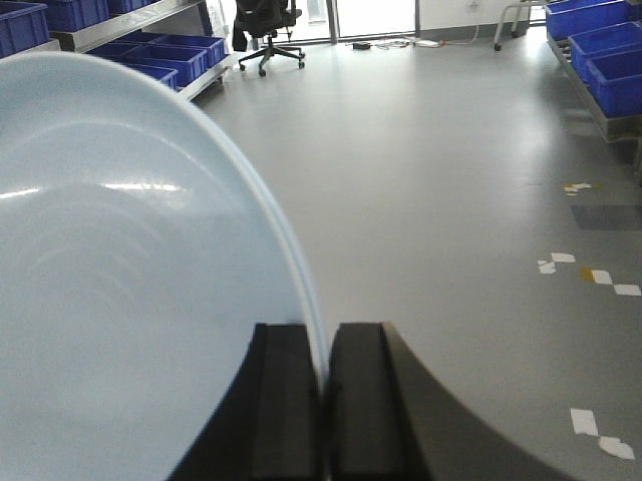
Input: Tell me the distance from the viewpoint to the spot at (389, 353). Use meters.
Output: 0.101m
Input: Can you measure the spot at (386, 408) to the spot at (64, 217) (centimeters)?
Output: 15.0cm
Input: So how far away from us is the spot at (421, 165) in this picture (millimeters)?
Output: 2391mm
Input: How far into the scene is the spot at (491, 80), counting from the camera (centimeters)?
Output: 330.5cm
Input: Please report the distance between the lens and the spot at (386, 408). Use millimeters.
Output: 89mm
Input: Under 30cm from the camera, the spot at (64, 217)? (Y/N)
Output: Y
